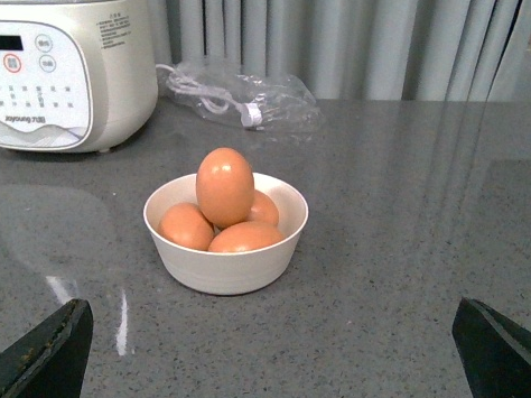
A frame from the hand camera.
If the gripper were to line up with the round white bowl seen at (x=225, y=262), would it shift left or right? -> left
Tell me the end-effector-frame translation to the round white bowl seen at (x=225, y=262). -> left 10 mm, down 99 mm and forward 152 mm
